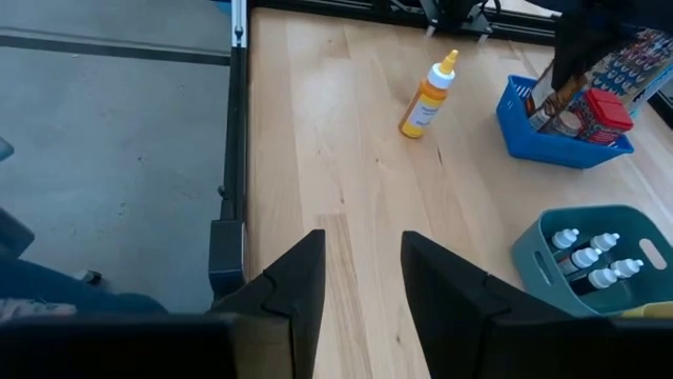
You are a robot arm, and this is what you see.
In the gripper's forward direction, the gap from the tips to the orange bottle at x=428, y=99 measures 307mm.
The fingertips would draw level with the small white bottle at x=583, y=258 after a forward move of 207mm.
Along the gripper's pointing direction, the white cap at x=564, y=238 lies ahead of the fingertips by 219mm.
The end effector points straight at the small white bottle at x=583, y=258 after shifting 246mm to the right and 136mm down.
To grasp the white cap at x=564, y=238, the jaws have to slide right.
